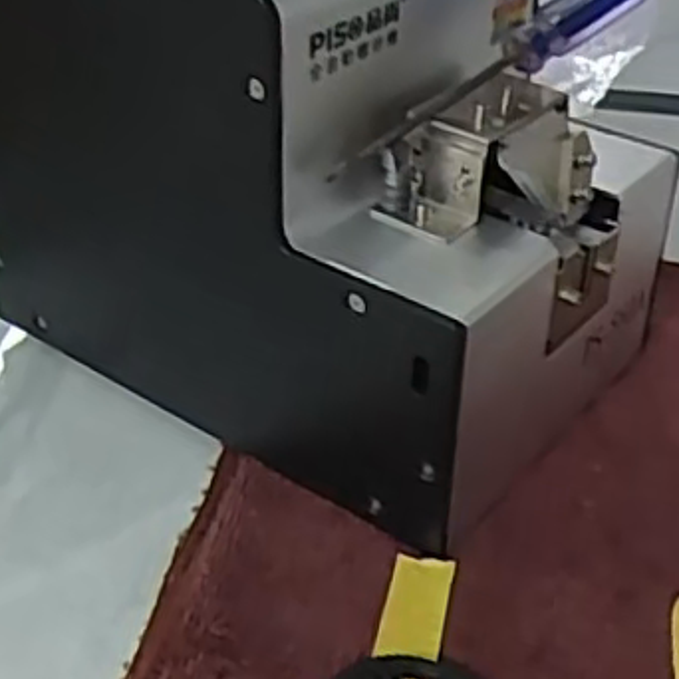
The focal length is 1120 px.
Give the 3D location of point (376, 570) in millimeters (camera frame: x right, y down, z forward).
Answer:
(10, 59, 292)

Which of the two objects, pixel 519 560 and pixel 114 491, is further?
pixel 114 491

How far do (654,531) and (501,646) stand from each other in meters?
0.059

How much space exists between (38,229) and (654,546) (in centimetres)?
21.2

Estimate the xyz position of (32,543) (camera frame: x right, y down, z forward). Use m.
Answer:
(-0.083, 0.055, 0.313)

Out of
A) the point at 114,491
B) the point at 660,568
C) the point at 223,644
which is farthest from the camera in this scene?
the point at 114,491

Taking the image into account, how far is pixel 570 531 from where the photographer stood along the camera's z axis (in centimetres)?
30.6

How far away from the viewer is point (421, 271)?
0.279 m

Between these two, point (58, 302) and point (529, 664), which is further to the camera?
point (58, 302)

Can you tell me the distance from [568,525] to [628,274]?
87 millimetres

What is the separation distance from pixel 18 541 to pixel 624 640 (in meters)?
0.162

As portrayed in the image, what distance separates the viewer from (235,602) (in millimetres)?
278

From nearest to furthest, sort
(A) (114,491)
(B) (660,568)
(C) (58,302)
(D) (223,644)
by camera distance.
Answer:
(D) (223,644) → (B) (660,568) → (A) (114,491) → (C) (58,302)

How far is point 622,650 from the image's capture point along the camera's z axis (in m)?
0.274

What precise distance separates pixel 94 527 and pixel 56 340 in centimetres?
7.8

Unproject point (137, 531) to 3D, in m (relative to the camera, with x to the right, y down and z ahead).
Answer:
(-0.055, 0.053, 0.316)

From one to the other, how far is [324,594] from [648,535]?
0.091 m

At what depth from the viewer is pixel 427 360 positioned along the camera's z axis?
10.51 inches

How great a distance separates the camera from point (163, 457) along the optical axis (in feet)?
1.103

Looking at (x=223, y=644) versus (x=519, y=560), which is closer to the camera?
(x=223, y=644)

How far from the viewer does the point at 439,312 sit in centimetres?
26.0

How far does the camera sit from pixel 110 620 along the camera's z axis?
0.292 meters

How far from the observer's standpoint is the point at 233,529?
297 mm
